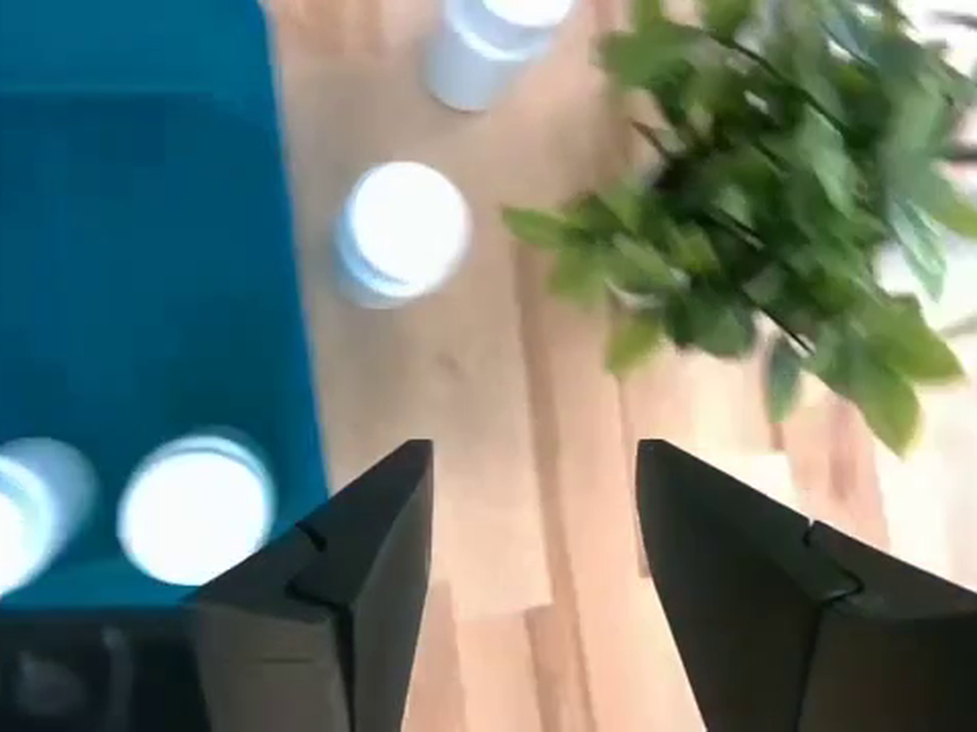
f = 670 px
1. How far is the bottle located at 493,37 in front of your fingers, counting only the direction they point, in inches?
5.9in in the pointing direction.
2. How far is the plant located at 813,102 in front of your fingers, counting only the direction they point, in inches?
3.6in in the pointing direction.
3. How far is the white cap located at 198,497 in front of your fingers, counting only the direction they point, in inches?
2.3in in the pointing direction.
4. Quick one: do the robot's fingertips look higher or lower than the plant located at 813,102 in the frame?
In the frame, the robot's fingertips appear lower than the plant located at 813,102.
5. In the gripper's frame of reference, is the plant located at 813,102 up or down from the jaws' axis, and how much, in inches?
It's 2.3in up.
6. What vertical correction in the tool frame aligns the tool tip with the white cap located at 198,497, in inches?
Move 1.6in down.
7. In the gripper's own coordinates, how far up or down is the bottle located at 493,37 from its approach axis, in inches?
It's 3.2in up.
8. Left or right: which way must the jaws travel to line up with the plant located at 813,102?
Right, no doubt.
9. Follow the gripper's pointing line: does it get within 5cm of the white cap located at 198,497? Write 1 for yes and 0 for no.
0
